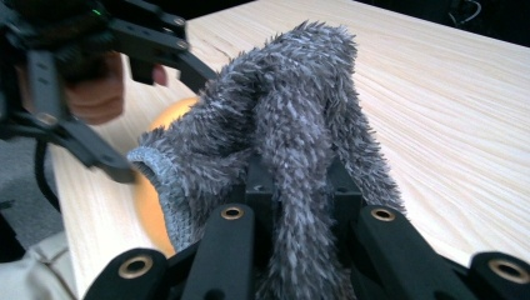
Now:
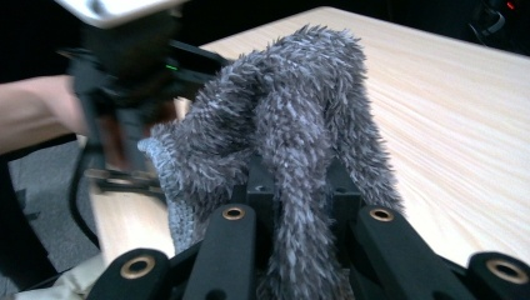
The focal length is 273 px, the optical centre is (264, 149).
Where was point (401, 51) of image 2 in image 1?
[374, 29]
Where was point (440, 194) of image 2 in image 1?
[398, 156]
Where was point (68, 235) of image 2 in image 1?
[45, 222]
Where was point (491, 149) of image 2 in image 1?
[449, 116]
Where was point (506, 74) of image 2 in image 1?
[470, 50]
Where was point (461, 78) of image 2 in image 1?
[428, 53]
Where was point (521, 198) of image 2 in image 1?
[471, 158]
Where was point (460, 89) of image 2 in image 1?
[426, 63]
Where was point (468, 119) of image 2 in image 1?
[430, 90]
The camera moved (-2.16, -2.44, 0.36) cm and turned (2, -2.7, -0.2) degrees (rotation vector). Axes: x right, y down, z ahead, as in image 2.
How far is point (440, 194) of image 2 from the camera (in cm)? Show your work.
In image 1: (398, 156)
Lens distortion: small
Corrected for the turn = (398, 156) rotated by (-2, 2.7, 0.2) degrees = (415, 166)
Parallax in y = 166 - 194 = -28 px
Pixels from centre = 166 - 149 = 17 px
Depth = (focal length × move down - pixels from centre × move ahead) / parallax = (273 × (-2.44) - 17 × 0.36) / (-28) = (-666.12 - 6.12) / (-28) = -672.24 / (-28) = 24.0 cm
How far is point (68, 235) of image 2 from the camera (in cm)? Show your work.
In image 1: (45, 222)
Lens distortion: small
Corrected for the turn = (45, 222) rotated by (-2, 2.7, 0.2) degrees = (63, 229)
Parallax in y = 229 - 235 = -6 px, too small to triangulate
Depth ≈ 111.1 cm
